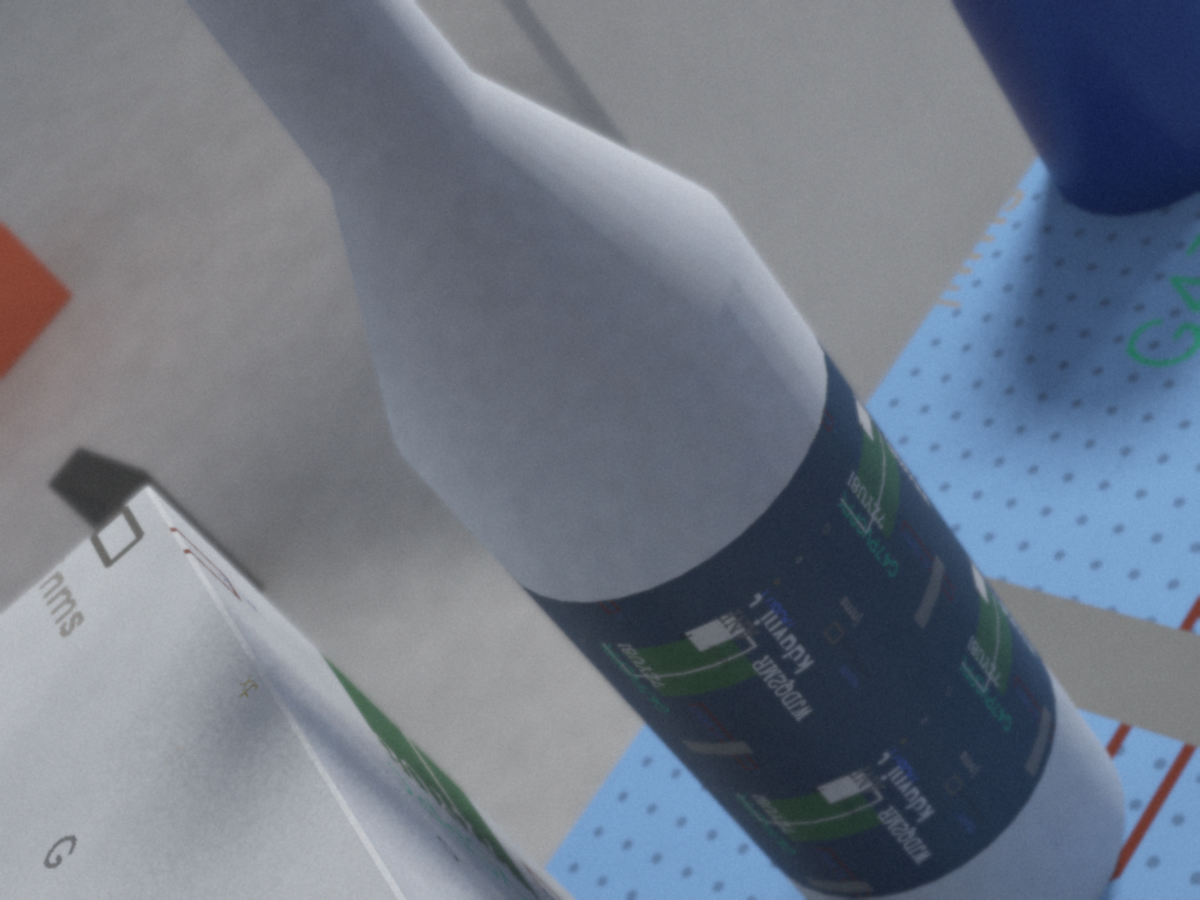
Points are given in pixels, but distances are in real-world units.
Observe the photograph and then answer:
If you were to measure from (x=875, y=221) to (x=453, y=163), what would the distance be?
5.276 feet

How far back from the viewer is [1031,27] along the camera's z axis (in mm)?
600

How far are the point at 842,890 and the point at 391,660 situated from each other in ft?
5.834

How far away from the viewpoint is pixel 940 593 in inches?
17.79

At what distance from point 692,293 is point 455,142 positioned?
50 mm

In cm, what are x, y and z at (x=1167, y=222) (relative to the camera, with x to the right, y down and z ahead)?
(15.9, -6.4, 63.4)

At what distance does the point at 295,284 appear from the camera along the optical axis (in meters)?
2.832

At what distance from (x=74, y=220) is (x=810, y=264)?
169.0cm

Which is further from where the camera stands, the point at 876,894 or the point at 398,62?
the point at 876,894

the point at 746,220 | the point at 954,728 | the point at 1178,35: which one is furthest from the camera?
the point at 746,220

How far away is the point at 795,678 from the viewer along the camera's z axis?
43.5 cm

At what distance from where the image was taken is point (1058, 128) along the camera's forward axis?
0.628m

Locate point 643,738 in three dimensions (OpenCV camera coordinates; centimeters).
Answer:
(1.2, 7.8, 61.3)

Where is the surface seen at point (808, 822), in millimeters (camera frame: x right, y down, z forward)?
(43, 77, 467)

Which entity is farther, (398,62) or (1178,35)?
(1178,35)

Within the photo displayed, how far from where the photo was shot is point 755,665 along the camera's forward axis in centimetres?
43.1

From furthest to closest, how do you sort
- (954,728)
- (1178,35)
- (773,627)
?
(1178,35) > (954,728) > (773,627)

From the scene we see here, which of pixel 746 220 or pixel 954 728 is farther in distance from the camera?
pixel 746 220

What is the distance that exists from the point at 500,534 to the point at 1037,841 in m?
0.149

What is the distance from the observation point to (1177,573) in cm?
55.1

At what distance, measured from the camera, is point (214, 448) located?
2.682 metres

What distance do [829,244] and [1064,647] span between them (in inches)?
54.81

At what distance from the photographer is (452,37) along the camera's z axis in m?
3.039
